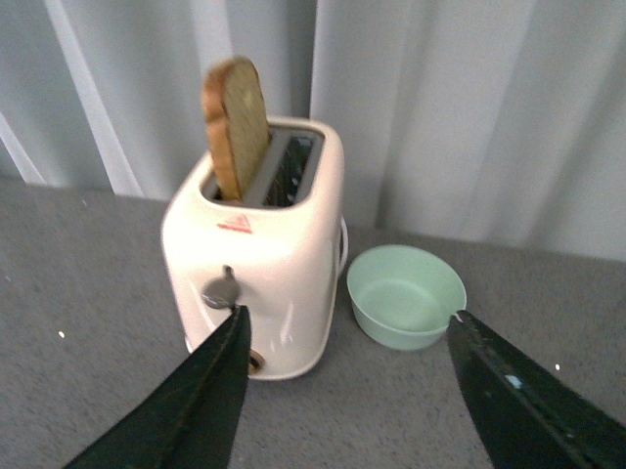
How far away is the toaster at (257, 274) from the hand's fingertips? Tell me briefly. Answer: About 6.5 inches.
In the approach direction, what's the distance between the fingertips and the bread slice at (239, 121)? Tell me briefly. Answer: 9.4 inches in the pointing direction.
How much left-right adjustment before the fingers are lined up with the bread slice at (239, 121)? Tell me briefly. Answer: Approximately 2.6 inches left.
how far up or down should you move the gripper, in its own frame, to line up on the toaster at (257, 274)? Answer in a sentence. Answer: You'd move 3.2 inches down.
